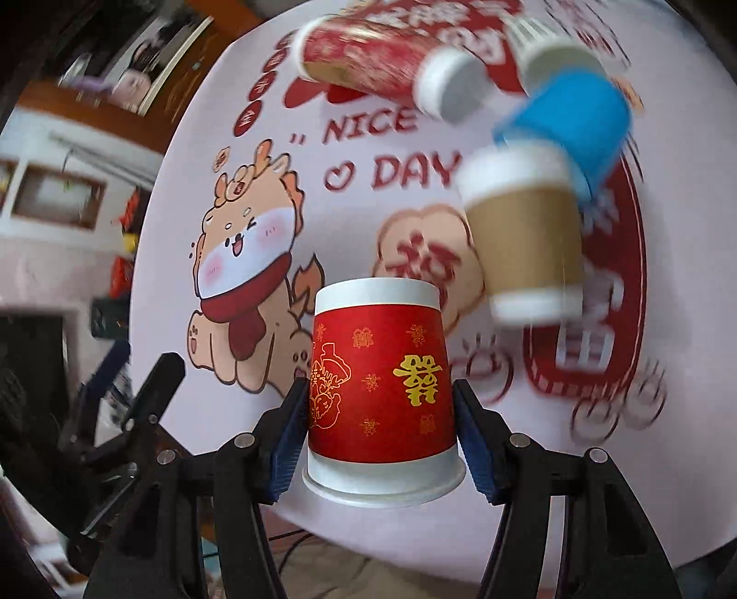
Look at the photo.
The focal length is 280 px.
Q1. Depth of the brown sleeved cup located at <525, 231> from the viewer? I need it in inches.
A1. The depth is 4.5 in.

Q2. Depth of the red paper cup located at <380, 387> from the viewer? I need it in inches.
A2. The depth is 3.4 in.

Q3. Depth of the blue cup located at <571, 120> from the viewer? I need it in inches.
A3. The depth is 4.0 in.

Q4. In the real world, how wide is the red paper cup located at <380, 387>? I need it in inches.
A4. 2.0 in wide.

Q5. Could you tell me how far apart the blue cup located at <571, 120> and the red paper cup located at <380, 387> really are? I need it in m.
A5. Roughly 0.169 m.

